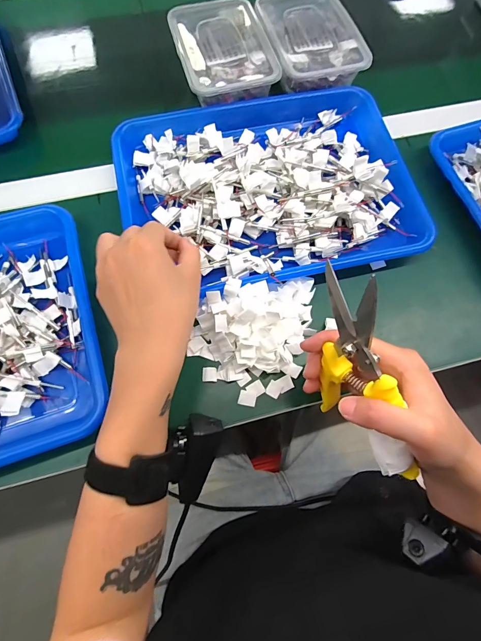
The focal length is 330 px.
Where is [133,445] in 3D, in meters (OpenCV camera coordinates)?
(-0.078, 0.090, 0.243)

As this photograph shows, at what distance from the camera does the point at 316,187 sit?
35.6cm

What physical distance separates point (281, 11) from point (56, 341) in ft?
1.66

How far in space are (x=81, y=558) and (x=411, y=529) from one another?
254 mm

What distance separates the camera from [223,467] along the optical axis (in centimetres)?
49.9

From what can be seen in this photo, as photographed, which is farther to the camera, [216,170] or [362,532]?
[216,170]

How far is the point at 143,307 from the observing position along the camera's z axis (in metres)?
0.24

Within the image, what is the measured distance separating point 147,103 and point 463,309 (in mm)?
506

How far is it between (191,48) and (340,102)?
0.670ft

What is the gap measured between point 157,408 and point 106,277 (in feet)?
0.35

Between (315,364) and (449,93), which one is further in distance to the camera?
(449,93)

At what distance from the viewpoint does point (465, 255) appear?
0.38 meters

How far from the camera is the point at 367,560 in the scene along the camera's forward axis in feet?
0.91

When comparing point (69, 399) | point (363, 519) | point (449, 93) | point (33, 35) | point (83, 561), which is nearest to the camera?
point (83, 561)

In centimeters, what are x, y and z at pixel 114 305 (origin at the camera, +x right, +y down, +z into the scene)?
(-9.7, -1.2, 25.3)

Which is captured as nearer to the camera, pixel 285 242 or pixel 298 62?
pixel 285 242

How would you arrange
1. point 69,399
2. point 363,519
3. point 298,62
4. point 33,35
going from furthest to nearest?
point 33,35 > point 298,62 > point 363,519 > point 69,399

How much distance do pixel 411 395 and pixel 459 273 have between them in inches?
9.00

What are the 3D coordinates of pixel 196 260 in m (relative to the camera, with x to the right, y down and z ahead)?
(-0.039, -0.053, 0.289)

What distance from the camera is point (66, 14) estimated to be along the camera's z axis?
51.7 centimetres

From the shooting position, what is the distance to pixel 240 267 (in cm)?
34.8

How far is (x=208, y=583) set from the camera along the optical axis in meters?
0.29

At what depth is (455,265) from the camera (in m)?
0.38
